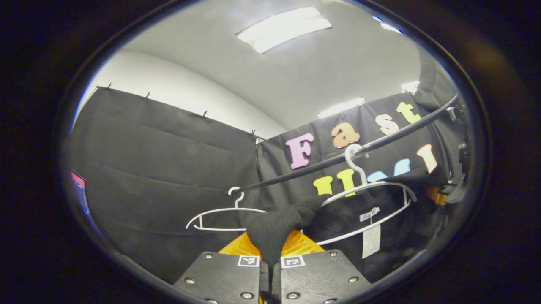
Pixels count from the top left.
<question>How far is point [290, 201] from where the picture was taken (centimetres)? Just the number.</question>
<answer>110.4</answer>
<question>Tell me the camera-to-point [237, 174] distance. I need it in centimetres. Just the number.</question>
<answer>121.0</answer>
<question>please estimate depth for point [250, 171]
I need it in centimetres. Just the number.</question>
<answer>135.0</answer>
